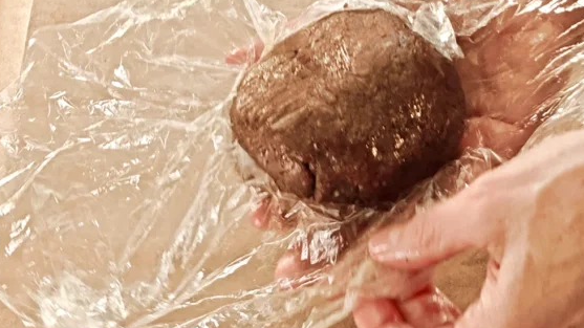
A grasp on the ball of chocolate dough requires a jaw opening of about 4.7 inches.
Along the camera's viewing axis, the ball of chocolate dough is 31.0 inches out.
